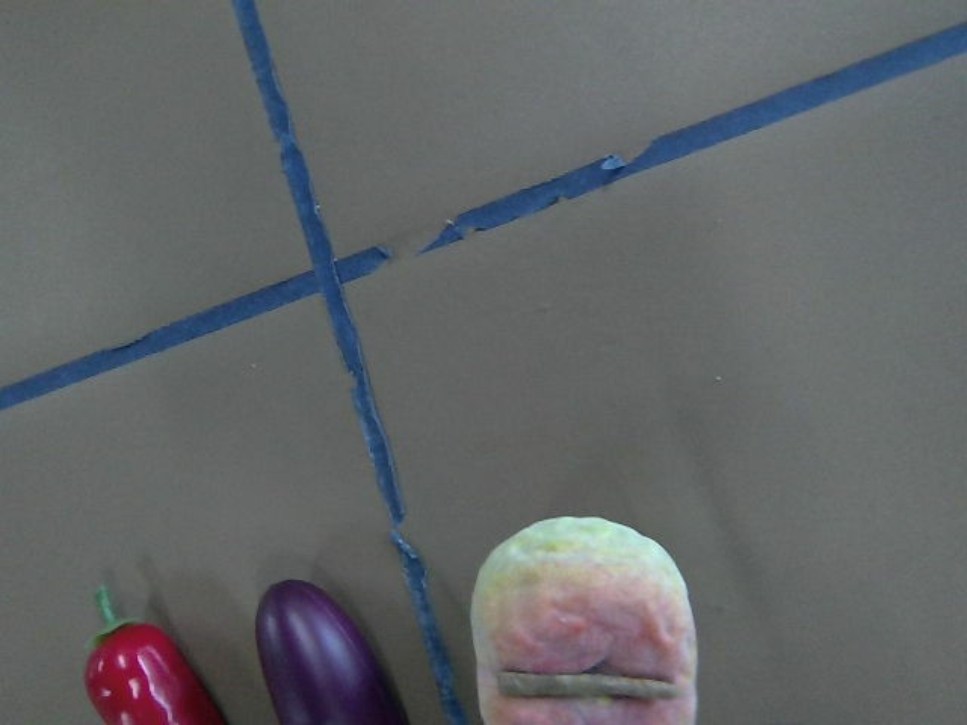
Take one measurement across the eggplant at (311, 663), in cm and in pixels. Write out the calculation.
Physical size ~ 4.1 cm
Edge pixels: (264, 679), (368, 645)
Size in pixels = sqrt((368 - 264)**2 + (679 - 645)**2) = 109 px
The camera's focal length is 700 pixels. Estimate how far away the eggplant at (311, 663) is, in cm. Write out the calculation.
Depth = focal length * physical size / size in pixels = 700 * 4.1 / 109 = 26.3 cm
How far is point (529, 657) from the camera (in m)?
0.208
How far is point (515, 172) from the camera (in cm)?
27.6
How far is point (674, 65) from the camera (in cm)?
26.4
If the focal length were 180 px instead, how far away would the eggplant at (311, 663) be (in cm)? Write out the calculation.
Depth = focal length * physical size / size in pixels = 180 * 4.1 / 109 = 6.8 cm
